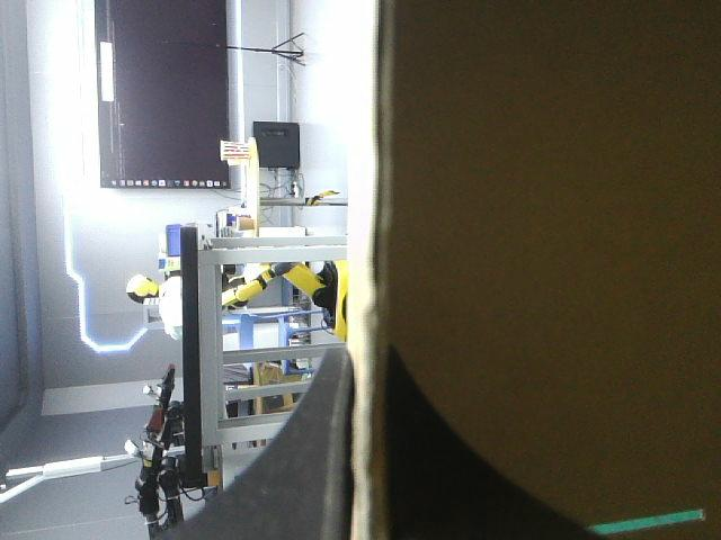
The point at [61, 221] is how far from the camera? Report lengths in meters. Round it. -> ~4.68 meters
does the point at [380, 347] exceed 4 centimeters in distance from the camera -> yes
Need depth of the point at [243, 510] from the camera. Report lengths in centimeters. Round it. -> ~6 centimeters
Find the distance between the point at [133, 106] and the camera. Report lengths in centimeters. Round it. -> ~461 centimeters
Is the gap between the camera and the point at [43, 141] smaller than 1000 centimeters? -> yes
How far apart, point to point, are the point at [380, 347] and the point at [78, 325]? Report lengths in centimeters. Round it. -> ~538 centimeters
